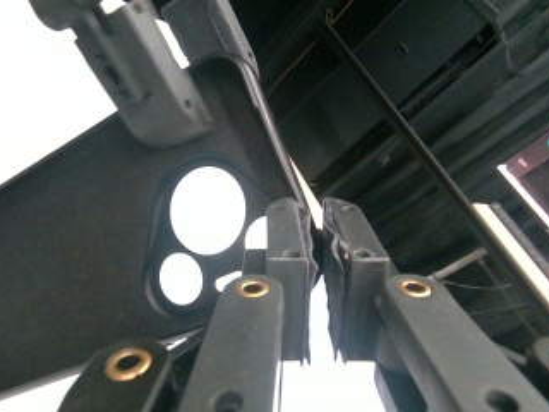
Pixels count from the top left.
The z-distance from the camera to the spot at 374,74 is 4.8 ft.
The distance between the lens and the spot at 417,236 is 6.6 ft.
The camera is separated from the spot at 460,143 by 6.3 ft.
Along the camera's viewing axis, the spot at 489,222 is 3.8 ft out.
Depth-wise, of the spot at 458,352 and the spot at 467,95, the nearer is the spot at 458,352.
The image puts the spot at 23,165 at a depth of 0.9 ft.
In the real scene, the spot at 417,236 and the spot at 374,74 are separated by 3.2 ft, point to point.
Taking depth into account, the spot at 467,95 and the spot at 460,143 are 1.1 ft apart.
